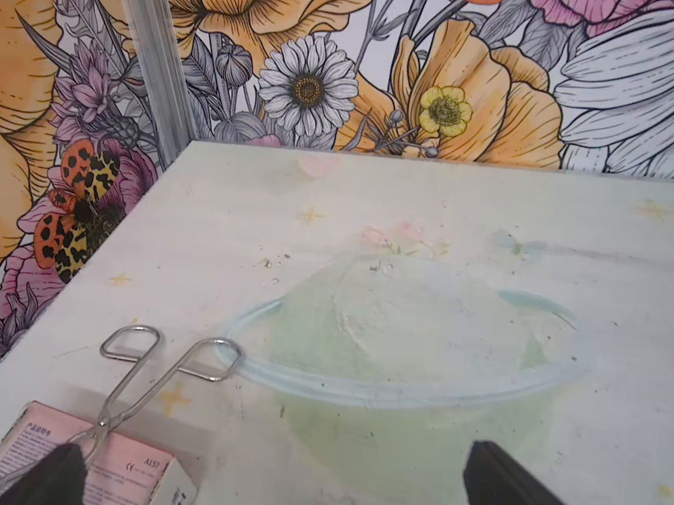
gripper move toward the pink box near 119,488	left: 8.1 cm; down: 10.7 cm; forward: 6.5 cm
